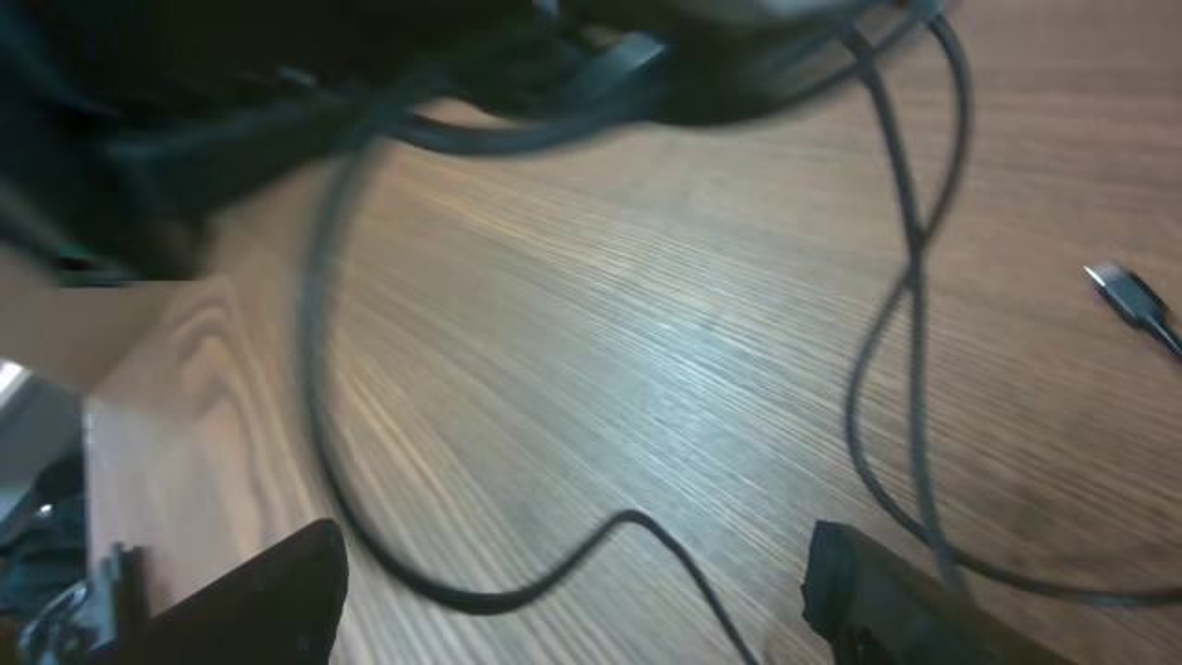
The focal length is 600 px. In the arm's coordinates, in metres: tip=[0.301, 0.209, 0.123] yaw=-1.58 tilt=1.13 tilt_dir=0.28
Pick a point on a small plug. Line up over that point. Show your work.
Small plug: pixel (1121, 287)
Where the gripper would land: (803, 654)
Gap right in the image ≈ 0.123 m
Gap up in the image ≈ 0.097 m
Image right, in the arm's axes = (cos(yaw), sin(yaw)) = (cos(-1.58), sin(-1.58)) = (-0.009, -1.000)
Image up, in the arm's axes = (-sin(yaw), cos(yaw)) = (1.000, -0.009)
Move = gap right · image right + gap up · image up = 0.123 · (-0.009, -1.000) + 0.097 · (1.000, -0.009) = (0.096, -0.124) m
Goal = tip + move = (0.301, 0.209) + (0.096, -0.124) = (0.397, 0.085) m
Distance to move = √(0.096² + (-0.124)²) = 0.157 m
Lined up before the move (within 0.02 m)? 0.157 ≥ 0.02, so no
